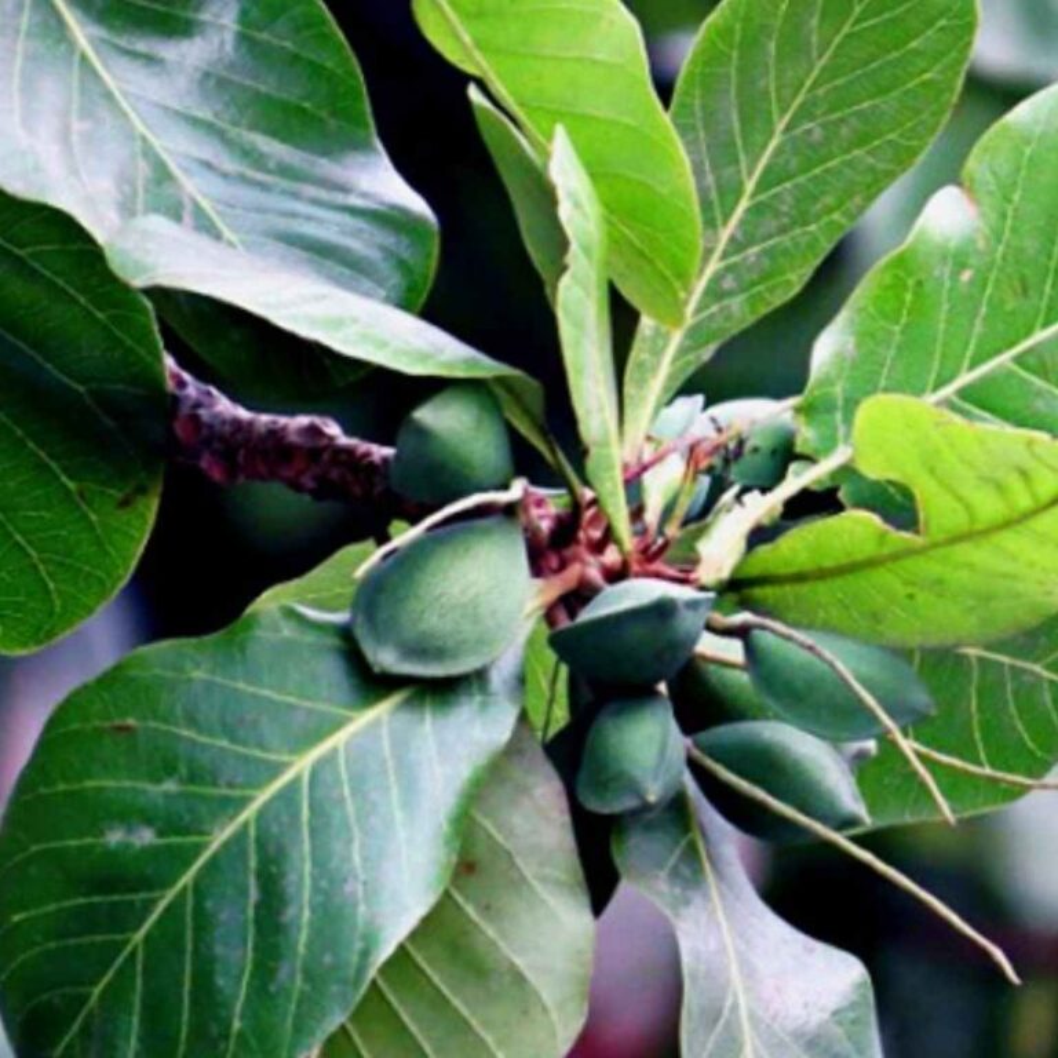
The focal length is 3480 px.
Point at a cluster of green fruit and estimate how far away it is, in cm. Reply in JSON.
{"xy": [630, 645], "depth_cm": 91.6}
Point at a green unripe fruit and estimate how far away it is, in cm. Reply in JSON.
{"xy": [828, 690], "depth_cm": 94.6}
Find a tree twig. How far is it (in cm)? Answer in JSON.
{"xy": [856, 856], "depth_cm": 95.1}
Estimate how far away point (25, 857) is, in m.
0.92
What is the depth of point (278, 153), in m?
1.01
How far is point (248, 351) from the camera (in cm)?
96.9
